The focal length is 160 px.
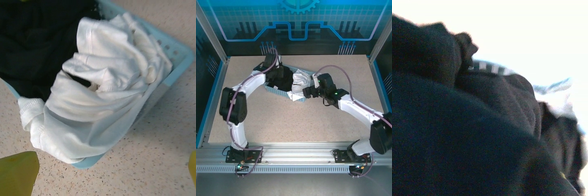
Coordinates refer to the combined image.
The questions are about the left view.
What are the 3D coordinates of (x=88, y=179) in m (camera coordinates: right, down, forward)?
(-0.014, 0.122, 0.238)

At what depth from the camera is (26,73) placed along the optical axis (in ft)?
0.74

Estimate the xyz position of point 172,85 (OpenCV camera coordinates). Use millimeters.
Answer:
(134, -22, 277)

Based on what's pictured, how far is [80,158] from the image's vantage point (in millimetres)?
166

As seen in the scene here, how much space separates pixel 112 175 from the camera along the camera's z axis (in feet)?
0.77

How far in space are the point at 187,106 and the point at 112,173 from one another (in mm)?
164

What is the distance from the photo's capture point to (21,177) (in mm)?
82

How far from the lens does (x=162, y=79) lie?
211mm

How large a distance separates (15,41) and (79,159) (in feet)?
0.58

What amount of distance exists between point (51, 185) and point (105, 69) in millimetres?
191

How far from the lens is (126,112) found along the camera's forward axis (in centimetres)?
18.0

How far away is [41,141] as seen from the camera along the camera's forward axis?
0.19m

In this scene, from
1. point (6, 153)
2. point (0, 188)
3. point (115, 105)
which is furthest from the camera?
point (6, 153)

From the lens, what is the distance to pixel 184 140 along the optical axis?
23.6 centimetres

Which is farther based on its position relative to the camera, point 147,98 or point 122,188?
point 122,188

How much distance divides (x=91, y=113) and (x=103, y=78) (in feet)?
0.14

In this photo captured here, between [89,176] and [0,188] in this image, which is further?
[89,176]
